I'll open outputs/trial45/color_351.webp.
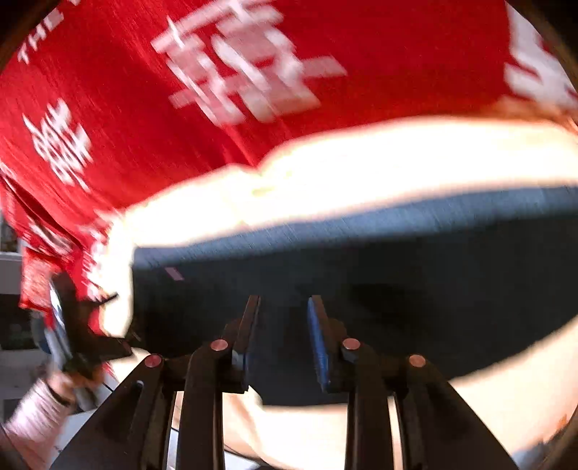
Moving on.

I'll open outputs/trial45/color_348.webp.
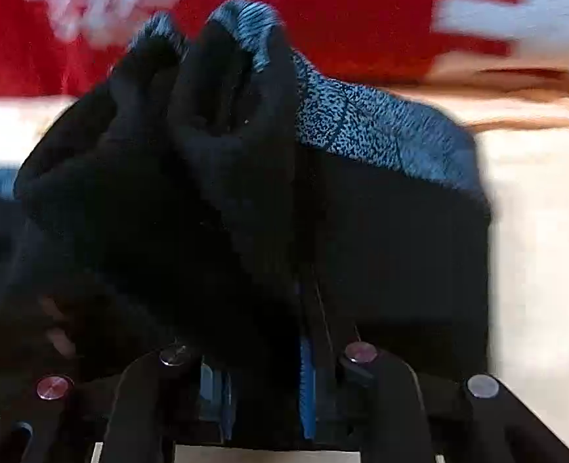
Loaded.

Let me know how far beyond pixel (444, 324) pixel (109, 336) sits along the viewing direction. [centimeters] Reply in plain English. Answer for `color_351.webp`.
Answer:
6.8 cm, approximately.
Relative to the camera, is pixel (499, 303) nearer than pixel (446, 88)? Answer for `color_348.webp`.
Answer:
Yes
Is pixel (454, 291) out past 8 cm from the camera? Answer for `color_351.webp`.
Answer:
Yes
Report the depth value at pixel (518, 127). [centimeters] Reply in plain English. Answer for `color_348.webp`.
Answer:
Approximately 25.7 cm.
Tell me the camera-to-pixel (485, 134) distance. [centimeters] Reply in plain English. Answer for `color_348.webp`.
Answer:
26.0 cm from the camera.
